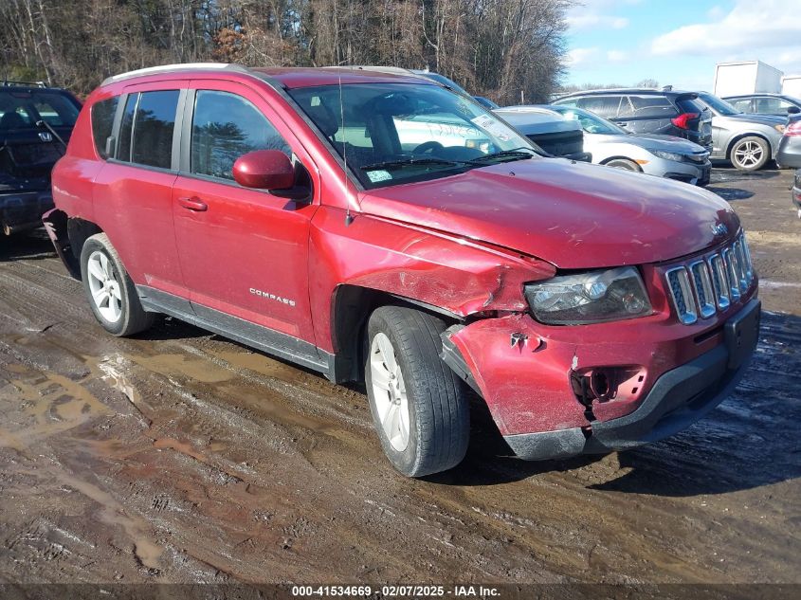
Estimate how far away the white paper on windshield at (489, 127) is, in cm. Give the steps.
Edge pixels: (476, 116), (511, 138)
Real size ≈ 25.8 cm
Apparent size = √((511 - 476)² + (138 - 116)²) = 41 px
Focal length ≈ 700 px
Depth = focal length · real size / apparent size = 700 · 25.8 / 41 = 440.5 cm
